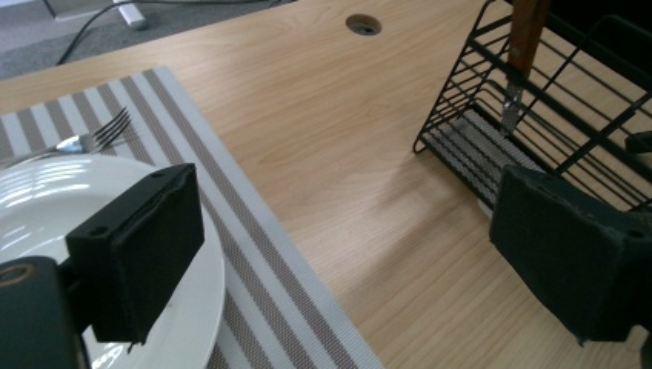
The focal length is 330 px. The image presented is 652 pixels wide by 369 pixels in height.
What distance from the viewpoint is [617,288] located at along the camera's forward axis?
62 millimetres

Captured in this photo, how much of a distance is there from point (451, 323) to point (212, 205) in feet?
0.68

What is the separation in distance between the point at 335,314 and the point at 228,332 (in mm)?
75

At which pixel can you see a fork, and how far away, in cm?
[93, 137], 29.3 cm

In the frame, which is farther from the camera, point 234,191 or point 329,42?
point 329,42

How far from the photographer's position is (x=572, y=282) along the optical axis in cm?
7.0

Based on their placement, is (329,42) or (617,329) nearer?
(617,329)

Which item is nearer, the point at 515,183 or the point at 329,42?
the point at 515,183

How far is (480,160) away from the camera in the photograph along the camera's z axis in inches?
12.61

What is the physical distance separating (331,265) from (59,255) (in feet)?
0.63

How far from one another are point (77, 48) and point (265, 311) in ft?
4.93

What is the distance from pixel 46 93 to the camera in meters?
0.32

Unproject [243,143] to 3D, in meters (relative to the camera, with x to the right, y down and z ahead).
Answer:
(-0.077, -0.039, 0.314)

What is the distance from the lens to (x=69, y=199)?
0.24 meters

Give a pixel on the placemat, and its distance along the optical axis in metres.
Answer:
(254,269), 0.250 metres

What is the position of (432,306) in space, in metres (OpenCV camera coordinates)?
(0.080, 0.092, 0.250)

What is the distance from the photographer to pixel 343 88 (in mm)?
370

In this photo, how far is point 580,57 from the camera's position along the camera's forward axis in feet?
1.49

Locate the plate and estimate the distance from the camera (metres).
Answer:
(46, 208), 0.232 metres

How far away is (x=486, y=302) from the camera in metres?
0.26

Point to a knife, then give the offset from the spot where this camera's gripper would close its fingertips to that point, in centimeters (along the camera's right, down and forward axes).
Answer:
(523, 46), offset (10.2, -8.5, 7.4)

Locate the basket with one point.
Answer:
(554, 99)
